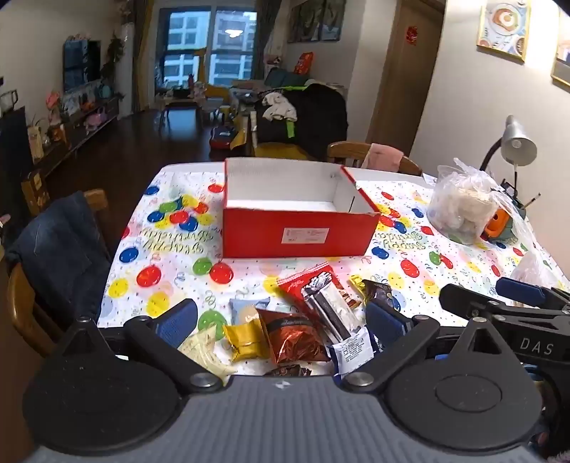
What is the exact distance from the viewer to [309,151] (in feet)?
7.43

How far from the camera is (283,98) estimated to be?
205.5 centimetres

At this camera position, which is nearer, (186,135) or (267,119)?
(267,119)

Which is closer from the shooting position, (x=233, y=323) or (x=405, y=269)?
(x=233, y=323)

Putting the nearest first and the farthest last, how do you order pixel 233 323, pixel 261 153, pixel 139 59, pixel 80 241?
pixel 233 323 < pixel 80 241 < pixel 261 153 < pixel 139 59

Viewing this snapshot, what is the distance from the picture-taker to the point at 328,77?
246.5cm

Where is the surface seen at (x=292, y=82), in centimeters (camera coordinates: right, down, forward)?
(13.1, -200.2, 304.6)

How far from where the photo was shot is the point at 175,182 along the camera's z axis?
65.2cm

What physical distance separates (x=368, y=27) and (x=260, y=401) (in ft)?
8.62

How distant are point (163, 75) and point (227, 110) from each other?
6.047 ft

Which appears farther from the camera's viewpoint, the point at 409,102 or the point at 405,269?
the point at 409,102

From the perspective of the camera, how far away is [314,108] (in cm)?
204.4

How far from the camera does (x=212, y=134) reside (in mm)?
2914

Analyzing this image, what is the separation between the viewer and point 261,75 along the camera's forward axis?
4378 millimetres

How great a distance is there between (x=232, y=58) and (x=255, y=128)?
10.992 ft

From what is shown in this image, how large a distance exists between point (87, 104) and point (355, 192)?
3.94 meters

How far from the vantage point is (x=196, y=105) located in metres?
3.25

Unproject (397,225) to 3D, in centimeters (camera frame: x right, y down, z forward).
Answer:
(30.0, -3.1, 65.2)

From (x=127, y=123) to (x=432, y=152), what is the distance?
4218 millimetres

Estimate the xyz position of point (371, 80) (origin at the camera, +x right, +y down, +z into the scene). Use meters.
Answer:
(0.832, -1.456, 2.071)

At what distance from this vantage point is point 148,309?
0.36 m

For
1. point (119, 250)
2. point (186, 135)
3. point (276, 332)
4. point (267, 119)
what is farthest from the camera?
point (186, 135)

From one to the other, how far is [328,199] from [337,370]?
1.511 ft
